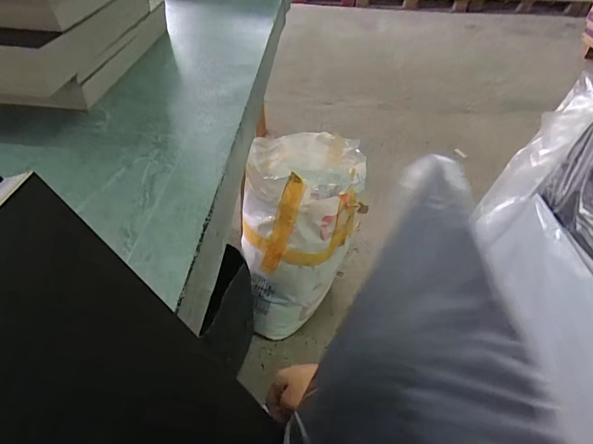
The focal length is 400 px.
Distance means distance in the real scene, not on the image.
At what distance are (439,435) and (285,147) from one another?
39.17 inches

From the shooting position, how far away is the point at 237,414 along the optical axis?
36.8 centimetres

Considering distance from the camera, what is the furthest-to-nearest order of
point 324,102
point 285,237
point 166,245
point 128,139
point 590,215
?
1. point 324,102
2. point 285,237
3. point 128,139
4. point 166,245
5. point 590,215

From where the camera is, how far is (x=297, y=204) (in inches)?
39.38

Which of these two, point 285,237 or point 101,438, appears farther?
point 285,237

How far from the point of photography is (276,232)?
1.061 meters

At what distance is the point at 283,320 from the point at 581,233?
3.634ft

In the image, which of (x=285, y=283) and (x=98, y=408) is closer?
(x=98, y=408)

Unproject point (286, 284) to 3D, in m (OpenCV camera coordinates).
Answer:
(-0.029, 0.179, 1.135)

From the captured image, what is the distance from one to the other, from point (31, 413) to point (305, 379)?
24.9cm

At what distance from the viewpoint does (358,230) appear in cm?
157.9

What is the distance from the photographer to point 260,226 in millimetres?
1106

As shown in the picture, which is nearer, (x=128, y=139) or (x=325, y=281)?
(x=128, y=139)

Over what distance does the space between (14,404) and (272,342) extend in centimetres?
97.5

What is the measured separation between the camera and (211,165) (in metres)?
0.510

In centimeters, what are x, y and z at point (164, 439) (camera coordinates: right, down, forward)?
(-11.7, 19.4, 35.2)

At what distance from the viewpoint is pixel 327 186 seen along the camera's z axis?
1.113 meters

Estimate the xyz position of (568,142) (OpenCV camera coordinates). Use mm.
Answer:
(130, -38, 190)

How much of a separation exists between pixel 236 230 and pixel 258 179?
0.552 metres

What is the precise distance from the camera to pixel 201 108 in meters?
0.626

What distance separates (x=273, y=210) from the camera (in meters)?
1.051

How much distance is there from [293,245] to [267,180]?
0.606 ft

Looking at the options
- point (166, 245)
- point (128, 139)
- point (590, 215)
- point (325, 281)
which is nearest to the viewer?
point (590, 215)
